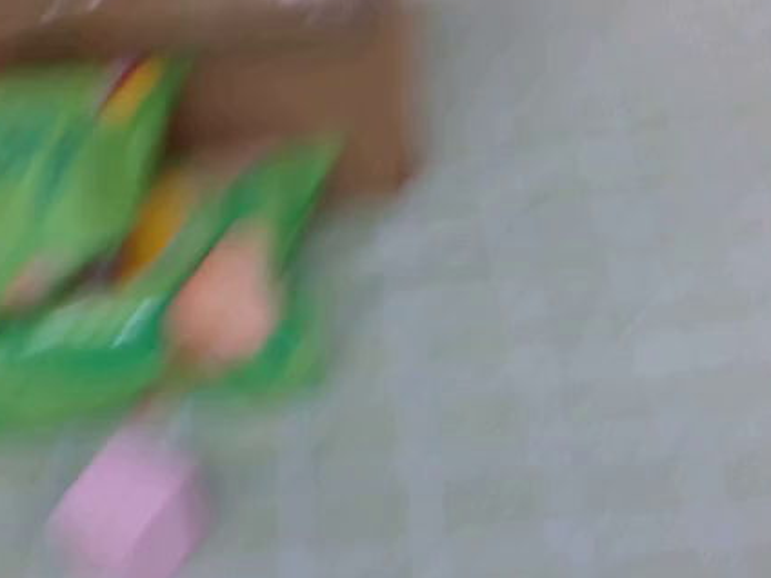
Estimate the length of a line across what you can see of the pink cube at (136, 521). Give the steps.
Real size ≈ 4.8 cm
Edge pixels: (79, 476), (184, 560)
Size in pixels = √((184 − 79)² + (560 − 476)²) = 134 px
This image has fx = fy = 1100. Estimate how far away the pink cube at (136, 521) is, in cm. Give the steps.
Distance = focal length × real size ÷ size in pixels = 1100 × 4.8 ÷ 134 = 39.4 cm
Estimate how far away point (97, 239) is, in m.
0.356
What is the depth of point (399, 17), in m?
0.438
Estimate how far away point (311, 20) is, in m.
0.432
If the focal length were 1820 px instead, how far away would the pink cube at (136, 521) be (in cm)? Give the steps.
Distance = focal length × real size ÷ size in pixels = 1820 × 4.8 ÷ 134 = 65.2 cm
